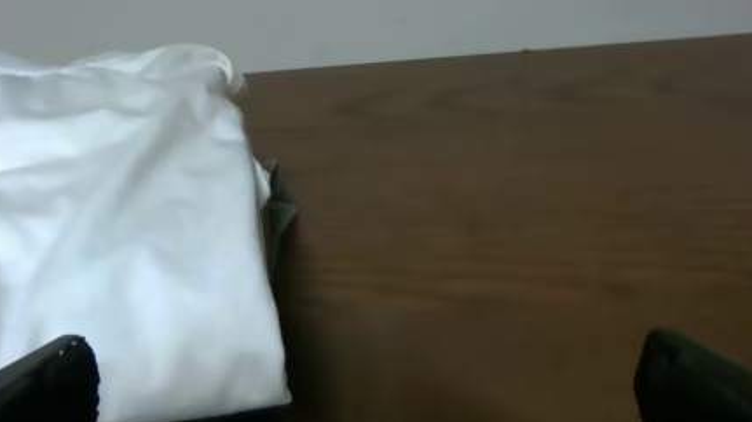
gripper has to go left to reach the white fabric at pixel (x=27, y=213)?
Yes.

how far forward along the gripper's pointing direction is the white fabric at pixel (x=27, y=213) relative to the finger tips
Roughly 11.7 centimeters.

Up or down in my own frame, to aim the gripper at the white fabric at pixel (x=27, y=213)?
Down.

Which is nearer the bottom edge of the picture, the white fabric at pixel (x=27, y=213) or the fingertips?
The fingertips.

